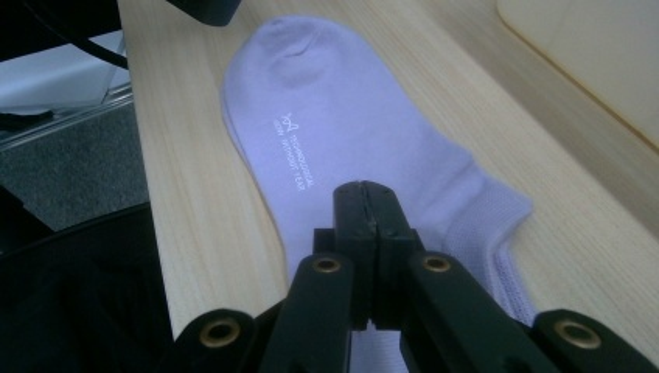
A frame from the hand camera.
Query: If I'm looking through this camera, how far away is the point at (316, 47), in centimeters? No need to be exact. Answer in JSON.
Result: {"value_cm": 18}
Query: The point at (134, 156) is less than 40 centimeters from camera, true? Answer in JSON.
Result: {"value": false}
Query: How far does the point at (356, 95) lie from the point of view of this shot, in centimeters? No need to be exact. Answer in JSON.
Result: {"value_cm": 17}
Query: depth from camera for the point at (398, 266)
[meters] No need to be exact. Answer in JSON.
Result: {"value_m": 0.07}
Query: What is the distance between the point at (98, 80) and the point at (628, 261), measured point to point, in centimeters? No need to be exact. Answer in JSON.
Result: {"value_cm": 121}
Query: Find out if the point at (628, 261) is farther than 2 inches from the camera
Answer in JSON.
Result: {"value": true}
